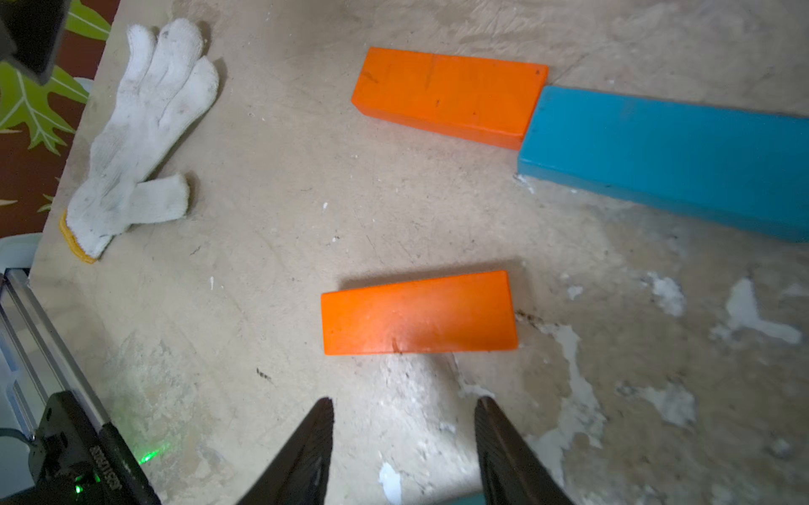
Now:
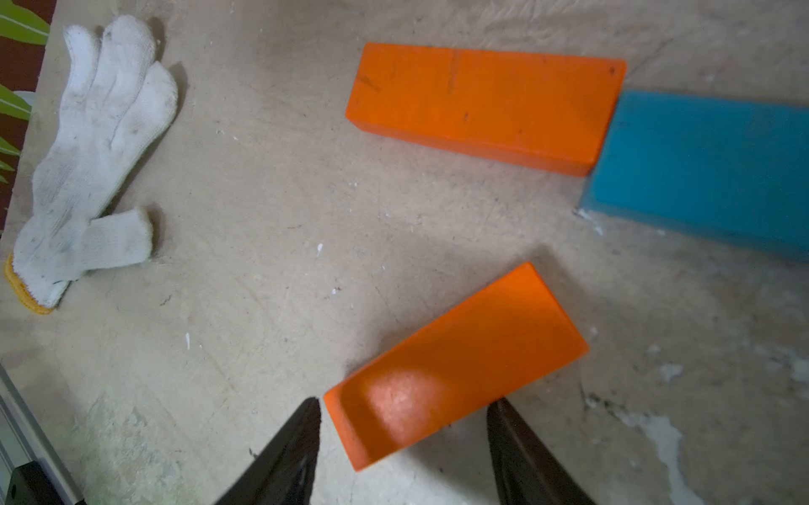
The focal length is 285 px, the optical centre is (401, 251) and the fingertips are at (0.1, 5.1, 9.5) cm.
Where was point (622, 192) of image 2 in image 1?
[539, 156]
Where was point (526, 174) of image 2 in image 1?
[482, 149]
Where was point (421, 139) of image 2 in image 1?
[406, 120]
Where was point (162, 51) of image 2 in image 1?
[207, 48]
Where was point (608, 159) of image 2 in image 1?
[532, 133]
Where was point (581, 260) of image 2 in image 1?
[517, 212]
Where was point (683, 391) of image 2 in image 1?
[582, 305]
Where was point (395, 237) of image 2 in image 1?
[384, 196]
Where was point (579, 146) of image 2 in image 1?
[513, 124]
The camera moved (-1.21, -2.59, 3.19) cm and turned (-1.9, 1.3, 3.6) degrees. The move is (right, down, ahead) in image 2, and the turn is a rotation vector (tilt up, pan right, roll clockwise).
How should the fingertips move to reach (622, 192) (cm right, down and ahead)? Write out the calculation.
Match in image 1: (539, 156)
Lens distortion: small
With the camera's turn undone = (539, 156) rotated by (1.9, -1.3, -3.6) degrees = (526, 138)
Parallax in x = 526 - 622 = -96 px
Pixels from centre = 526 - 401 = 125 px
Depth = (focal length * move right - pixels from centre * move ahead) / parallax = (285 * (-1.21) - 125 * 3.19) / (-96) = (-344.85 - 398.75) / (-96) = -743.6 / (-96) = 7.7 cm
Right of the camera = (x - centre x) * depth / focal length = (622 - 401) * 7.7 / 285 = 6.0 cm
Down from the camera = (y - centre y) * depth / focal length = (192 - 251) * 7.7 / 285 = -1.6 cm
Offset = (right, down, depth) - fingertips = (6.0, -1.6, 7.7) - (0.1, 5.1, 9.5) = (5.9, -6.7, -1.8) cm
If I closed now, would that point be between the fingertips? no
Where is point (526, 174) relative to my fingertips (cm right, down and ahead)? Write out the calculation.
Match in image 1: (482, 149)
Lens distortion: small
With the camera's turn undone = (482, 149) rotated by (1.9, -1.3, -3.6) degrees = (469, 134)
Parallax in x = 469 - 526 = -57 px
Pixels from centre = 469 - 401 = 68 px
Depth = (focal length * move right - pixels from centre * move ahead) / parallax = (285 * (-1.21) - 68 * 3.19) / (-57) = (-344.85 - 216.92) / (-57) = -561.77 / (-57) = 9.9 cm
Right of the camera ≈ 4.3 cm
Down from the camera ≈ -2.5 cm
Offset = (right, down, depth) - fingertips = (4.3, -2.5, 9.9) - (0.1, 5.1, 9.5) = (4.2, -7.6, 0.4) cm
If I closed now, would that point be between the fingertips? no
